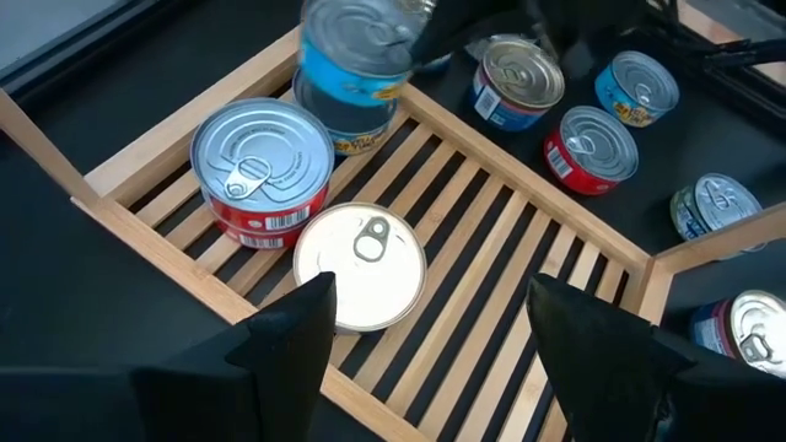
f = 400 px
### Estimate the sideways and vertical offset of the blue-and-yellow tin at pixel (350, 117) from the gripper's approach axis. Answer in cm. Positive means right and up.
(-5, 3)

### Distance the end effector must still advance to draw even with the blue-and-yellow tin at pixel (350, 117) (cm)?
21

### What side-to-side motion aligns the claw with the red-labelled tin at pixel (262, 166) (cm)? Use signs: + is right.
-9

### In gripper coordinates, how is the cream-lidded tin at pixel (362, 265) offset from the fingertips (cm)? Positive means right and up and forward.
(-3, -6, 14)

